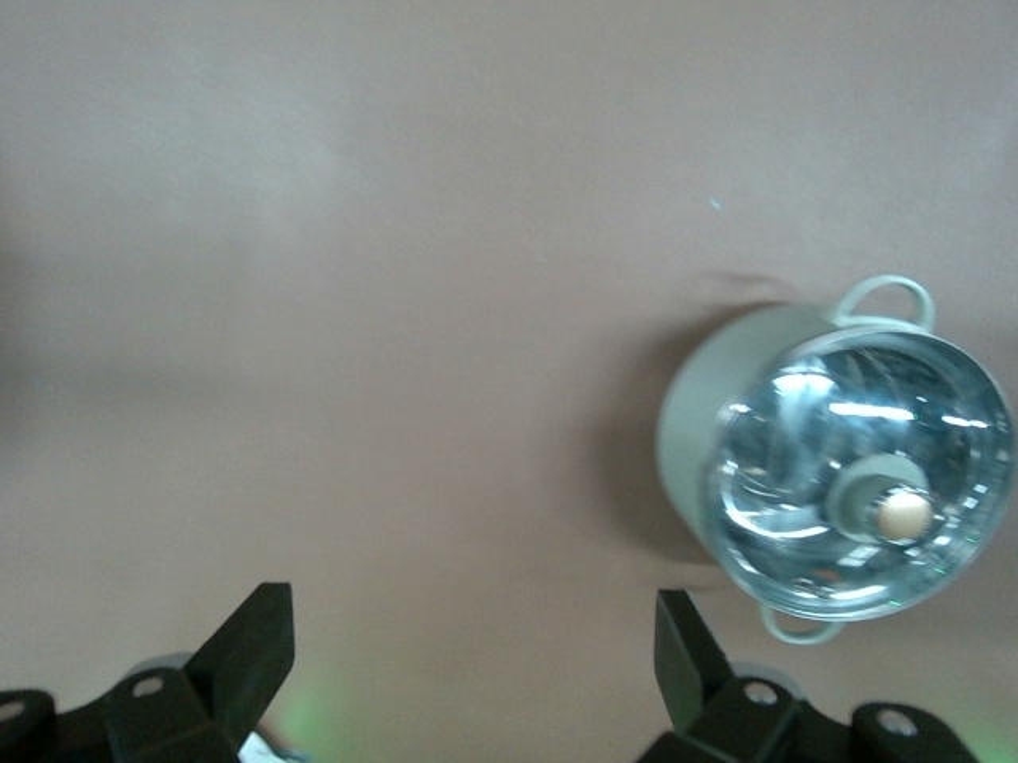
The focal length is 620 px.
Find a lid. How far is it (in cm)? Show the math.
Location: (856, 484)
Endpoints: (738, 580), (981, 368)
Apparent size = √((981 − 738)² + (580 − 368)²) = 322 px
Physical size ≈ 23.6 cm
Depth = focal length × physical size ÷ apparent size = 620 × 23.6 ÷ 322 = 45.4 cm
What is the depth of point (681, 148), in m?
0.534
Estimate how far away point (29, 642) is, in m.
0.624
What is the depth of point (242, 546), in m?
0.606
